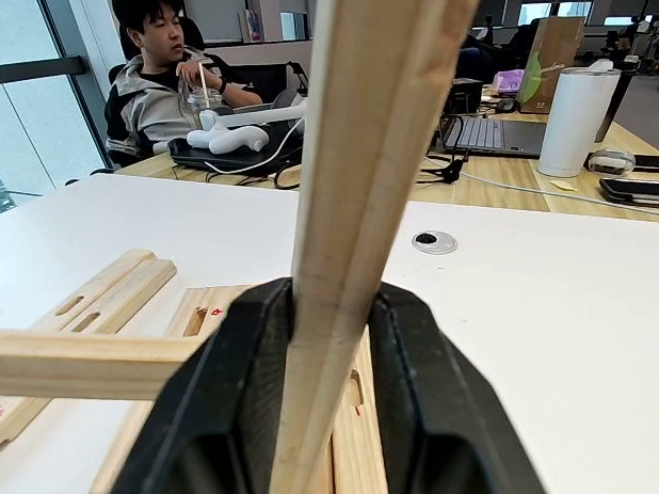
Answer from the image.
how far away is point (161, 286) from the camera in this shot
[cm] Tell me briefly. From where the picture was taken, point (161, 286) is about 32.4 cm away.
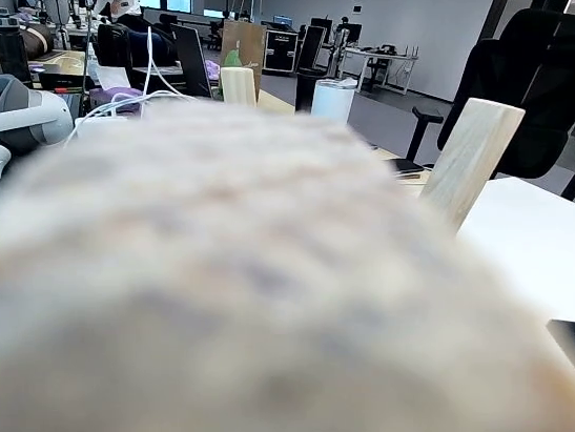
how far away is point (291, 159) from the camera in this shot
[cm] Tell me briefly. From where the picture was taken, point (291, 159) is about 6.4 cm away.
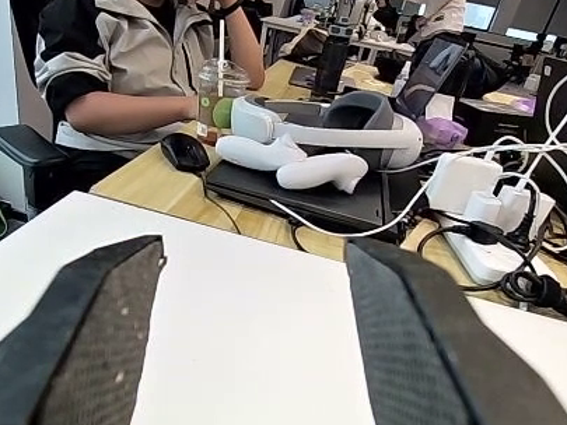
how far away is point (349, 113) from the camera in this shot
[cm] Tell me briefly. From where the picture was taken, point (349, 113) is about 74.5 cm away.
